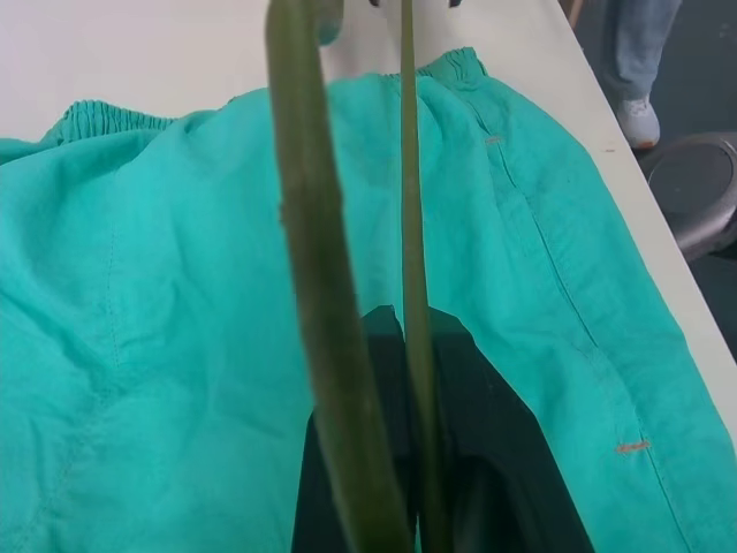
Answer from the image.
Give the depth of the spot at (91, 340) relative to the camera.
a. 0.039 metres
b. 0.162 metres
c. 0.080 metres
-> b
Checking: how far is the spot at (98, 426) from my camera right now?
a. 0.072 metres
b. 0.157 metres
-> b
Is the spot at (716, 416) or is the spot at (31, 333) the farther one from the camera?
a. the spot at (716, 416)
b. the spot at (31, 333)
-> b
